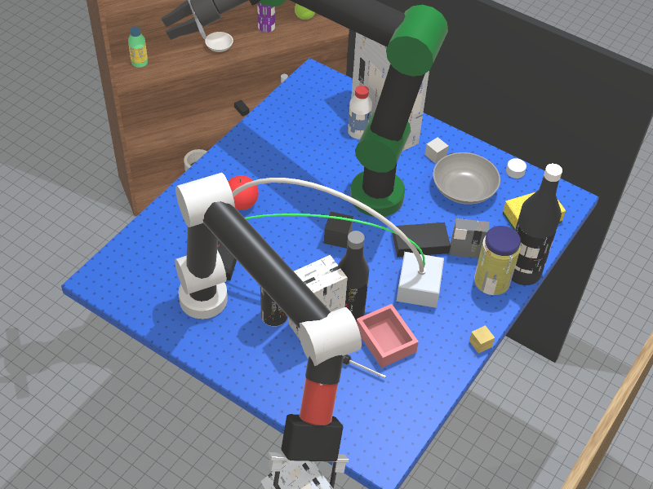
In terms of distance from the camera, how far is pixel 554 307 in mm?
2849

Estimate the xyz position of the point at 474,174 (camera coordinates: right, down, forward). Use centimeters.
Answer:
(32.7, -15.4, 222.2)

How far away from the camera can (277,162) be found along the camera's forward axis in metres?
2.23

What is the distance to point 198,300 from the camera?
194.4 centimetres

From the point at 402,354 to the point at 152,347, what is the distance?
0.48 metres

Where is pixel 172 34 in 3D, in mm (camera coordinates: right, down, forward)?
(-308, -420, 2014)

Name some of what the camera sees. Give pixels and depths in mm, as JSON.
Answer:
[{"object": "jar", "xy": [497, 260], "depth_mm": 1931}]

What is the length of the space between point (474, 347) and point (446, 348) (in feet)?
0.18

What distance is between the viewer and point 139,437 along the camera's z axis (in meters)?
2.81

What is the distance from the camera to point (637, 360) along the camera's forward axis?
181.2 centimetres

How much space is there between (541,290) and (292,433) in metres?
1.43

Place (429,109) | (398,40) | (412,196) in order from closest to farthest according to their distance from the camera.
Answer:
(398,40) → (412,196) → (429,109)

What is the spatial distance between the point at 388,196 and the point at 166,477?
110.8cm

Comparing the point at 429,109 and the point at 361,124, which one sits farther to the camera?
the point at 429,109

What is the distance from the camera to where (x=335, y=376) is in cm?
157.4

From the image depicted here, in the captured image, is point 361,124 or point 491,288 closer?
point 491,288

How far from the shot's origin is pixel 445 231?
2.09 m

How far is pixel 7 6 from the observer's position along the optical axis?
398.7 centimetres
